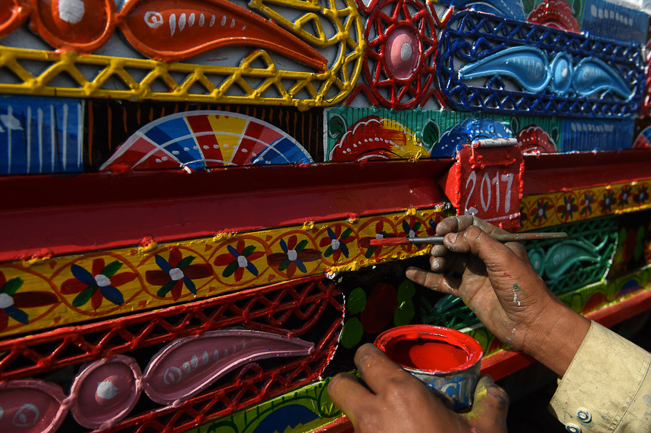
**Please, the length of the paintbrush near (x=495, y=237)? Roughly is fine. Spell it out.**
One hundred seventy-eight millimetres.

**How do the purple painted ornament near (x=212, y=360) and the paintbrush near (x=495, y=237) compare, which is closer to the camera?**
The purple painted ornament.

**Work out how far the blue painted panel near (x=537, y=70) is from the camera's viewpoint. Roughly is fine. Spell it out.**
Five hundred thirty-two millimetres.

